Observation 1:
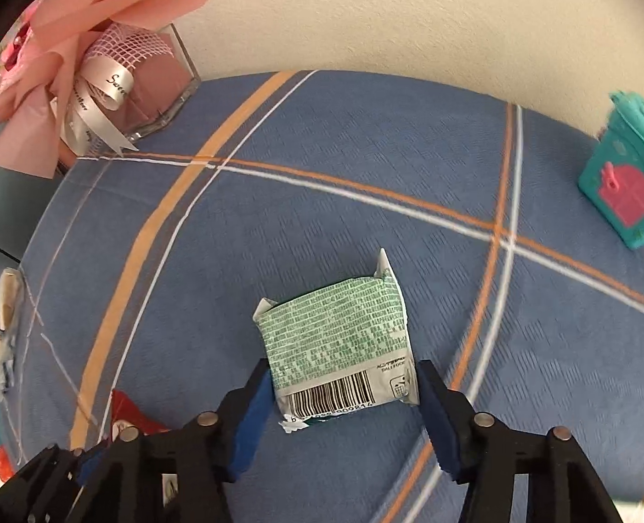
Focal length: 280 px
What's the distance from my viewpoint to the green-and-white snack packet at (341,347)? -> 9.9 cm
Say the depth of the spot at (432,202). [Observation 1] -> 14.5 cm
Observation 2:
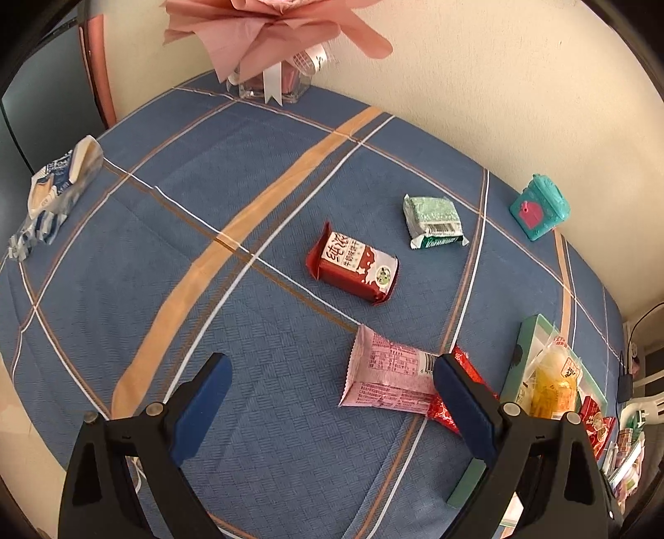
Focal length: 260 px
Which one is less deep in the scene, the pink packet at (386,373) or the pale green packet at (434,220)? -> The pink packet
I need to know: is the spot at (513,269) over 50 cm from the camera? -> Nope
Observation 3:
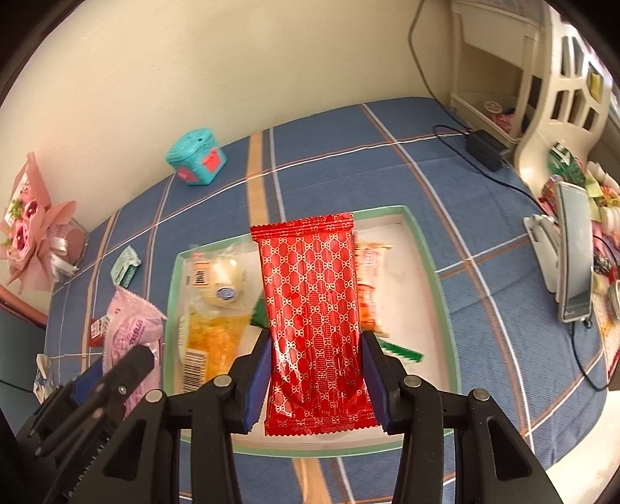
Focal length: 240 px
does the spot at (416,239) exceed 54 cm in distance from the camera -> Nope
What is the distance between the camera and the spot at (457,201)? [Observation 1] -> 14.3 cm
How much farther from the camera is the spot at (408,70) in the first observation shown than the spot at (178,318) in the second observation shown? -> 5.0 cm
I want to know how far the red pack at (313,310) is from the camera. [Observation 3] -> 11.6 cm
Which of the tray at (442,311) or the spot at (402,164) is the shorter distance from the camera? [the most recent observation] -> The tray at (442,311)
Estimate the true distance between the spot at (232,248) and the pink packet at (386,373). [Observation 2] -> 16.7 cm
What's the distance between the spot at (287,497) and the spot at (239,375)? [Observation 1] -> 6.6 cm
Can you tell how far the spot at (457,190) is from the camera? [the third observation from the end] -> 14.6 cm
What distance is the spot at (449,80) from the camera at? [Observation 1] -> 22.1 cm
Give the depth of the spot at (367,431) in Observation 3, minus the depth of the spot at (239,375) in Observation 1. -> 5.3 cm
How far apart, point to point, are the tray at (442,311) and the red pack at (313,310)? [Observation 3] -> 13.9 cm
